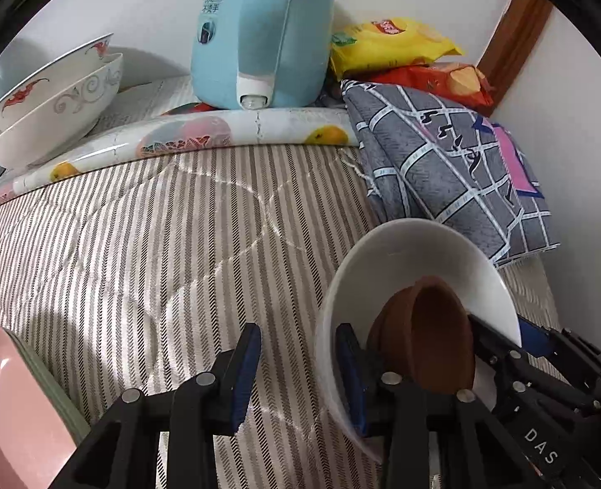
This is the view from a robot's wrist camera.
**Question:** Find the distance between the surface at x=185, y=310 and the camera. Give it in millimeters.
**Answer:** The depth is 134 millimeters.

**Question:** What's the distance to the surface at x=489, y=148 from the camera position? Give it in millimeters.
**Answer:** Roughly 203 millimeters.

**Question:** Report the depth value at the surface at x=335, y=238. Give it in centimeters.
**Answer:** Depth: 17.7 centimeters.

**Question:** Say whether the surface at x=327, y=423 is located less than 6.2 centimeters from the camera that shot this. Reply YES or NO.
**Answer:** NO

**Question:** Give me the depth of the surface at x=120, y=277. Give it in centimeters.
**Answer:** 13.5 centimeters from the camera.

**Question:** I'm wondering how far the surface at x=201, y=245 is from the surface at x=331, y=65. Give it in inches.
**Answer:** Roughly 9.3 inches.

